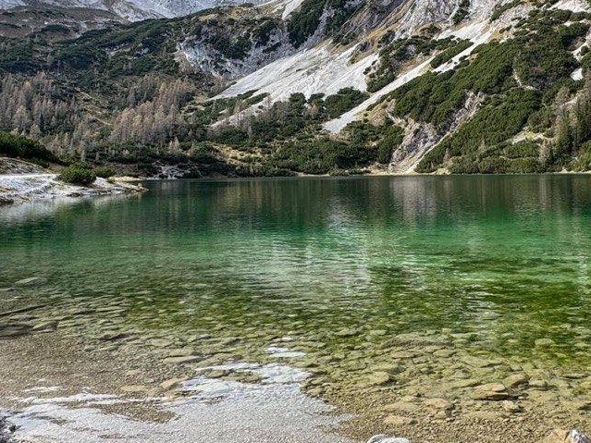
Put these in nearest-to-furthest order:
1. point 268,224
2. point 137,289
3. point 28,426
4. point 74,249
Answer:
point 28,426, point 137,289, point 74,249, point 268,224

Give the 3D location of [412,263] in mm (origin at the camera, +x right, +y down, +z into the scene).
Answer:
(6888, 2425, 32014)

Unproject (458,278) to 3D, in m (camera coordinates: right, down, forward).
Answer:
(8.26, 2.92, 27.36)

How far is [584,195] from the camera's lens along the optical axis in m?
71.5

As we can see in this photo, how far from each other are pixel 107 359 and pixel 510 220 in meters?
40.1

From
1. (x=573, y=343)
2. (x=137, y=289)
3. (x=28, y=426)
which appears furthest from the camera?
(x=137, y=289)

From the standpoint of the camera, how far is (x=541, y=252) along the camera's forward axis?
108 feet

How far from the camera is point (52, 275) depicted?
33504mm

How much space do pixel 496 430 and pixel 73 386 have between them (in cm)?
1097

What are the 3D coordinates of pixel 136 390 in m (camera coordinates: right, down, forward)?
(-3.81, 4.19, 15.79)

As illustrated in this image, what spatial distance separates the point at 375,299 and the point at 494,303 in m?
5.01

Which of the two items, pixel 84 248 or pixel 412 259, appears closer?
pixel 412 259

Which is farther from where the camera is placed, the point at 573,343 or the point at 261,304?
the point at 261,304

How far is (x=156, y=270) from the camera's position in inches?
1337

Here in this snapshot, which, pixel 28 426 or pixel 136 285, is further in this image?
pixel 136 285

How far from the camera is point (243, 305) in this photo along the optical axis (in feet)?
80.0

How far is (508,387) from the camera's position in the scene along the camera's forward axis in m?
13.7

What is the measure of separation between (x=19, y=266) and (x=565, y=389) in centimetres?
3204

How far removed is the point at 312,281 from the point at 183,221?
118ft

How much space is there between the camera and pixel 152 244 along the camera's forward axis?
45019mm

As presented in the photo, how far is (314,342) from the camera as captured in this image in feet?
61.4

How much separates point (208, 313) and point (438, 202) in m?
56.2

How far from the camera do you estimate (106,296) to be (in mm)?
27729
